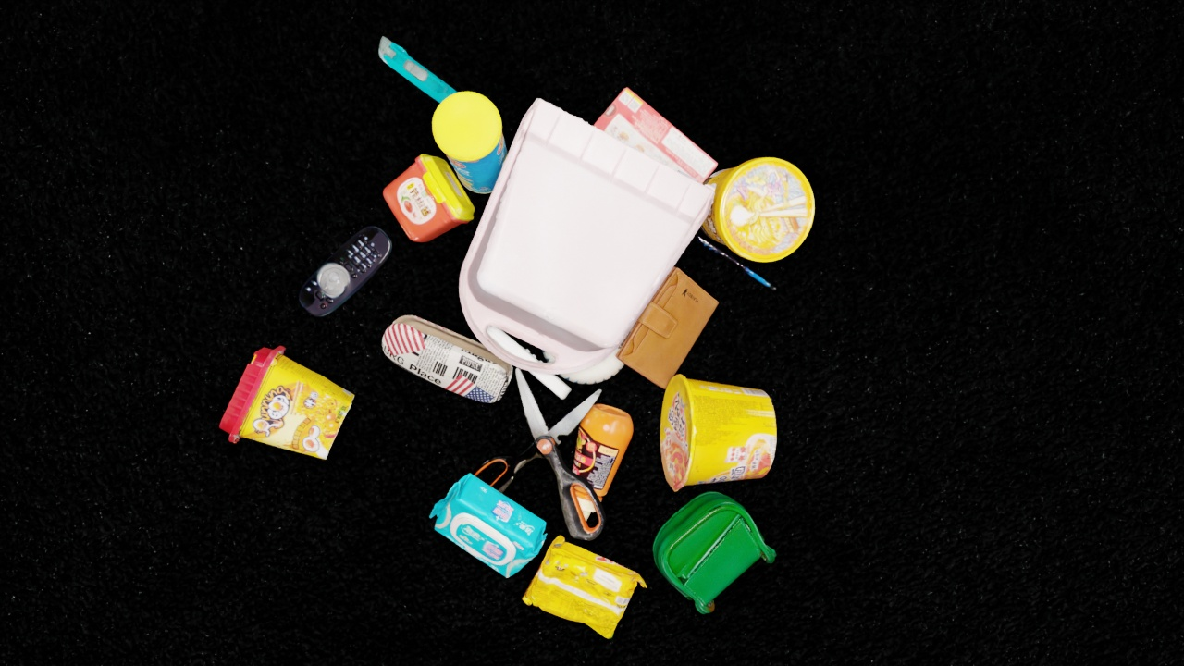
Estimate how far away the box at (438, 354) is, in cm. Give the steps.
Edges: (385, 330), (508, 386)
Real size across the view ≈ 16.5 cm
Apparent size = √((508 - 385)² + (386 - 330)²) = 135 px
Focal length ≈ 850 px
Distance = focal length × real size / apparent size = 850 × 16.5 / 135 = 103.9 cm
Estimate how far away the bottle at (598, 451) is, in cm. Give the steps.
Edges: (629, 414), (594, 493)
Real size across the view ≈ 10.7 cm
Apparent size = √((629 - 594)² + (493 - 414)²) = 86 px
Distance = focal length × real size / apparent size = 850 × 10.7 / 86 = 105.8 cm
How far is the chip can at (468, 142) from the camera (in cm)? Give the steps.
Edges: (471, 91), (471, 191)
Real size across the view ≈ 11.5 cm
Apparent size = 191 - 91 = 100 px
Distance = focal length × real size / apparent size = 850 × 11.5 / 100 = 97.8 cm
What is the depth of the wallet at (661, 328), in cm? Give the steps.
Edges: (698, 284), (639, 374)
Real size across the view ≈ 13.2 cm
Apparent size = √((698 - 639)² + (374 - 284)²) = 108 px
Distance = focal length × real size / apparent size = 850 × 13.2 / 108 = 103.9 cm
